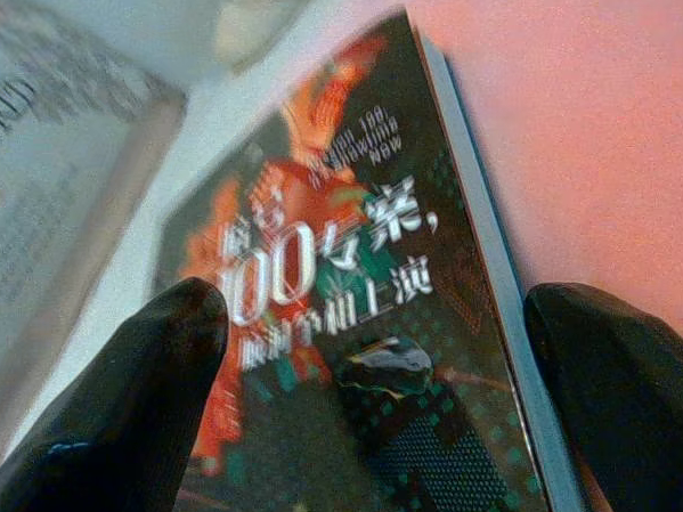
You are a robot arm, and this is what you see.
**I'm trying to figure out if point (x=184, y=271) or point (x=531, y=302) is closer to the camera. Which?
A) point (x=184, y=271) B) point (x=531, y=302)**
B)

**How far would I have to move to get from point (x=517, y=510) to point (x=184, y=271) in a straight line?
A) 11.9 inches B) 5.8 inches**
B)

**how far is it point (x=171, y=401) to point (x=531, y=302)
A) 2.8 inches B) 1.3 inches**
A)

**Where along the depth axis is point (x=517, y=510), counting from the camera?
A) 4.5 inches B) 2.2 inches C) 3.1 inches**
C)

